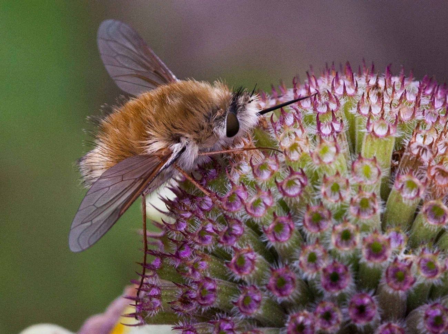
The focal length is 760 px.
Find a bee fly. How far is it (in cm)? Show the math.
Pixel: (152, 132)
Opposite edges: (68, 244), (192, 80)
Size in the image = sqrt((192 - 68)^2 + (244 - 80)^2) = 206 px
Physical size: about 1.1 cm
Distance = focal length * physical size / size in the image = 760 * 1.1 / 206 = 4.1 cm
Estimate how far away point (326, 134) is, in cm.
3.9
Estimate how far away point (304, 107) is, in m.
0.041
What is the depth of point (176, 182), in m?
0.043
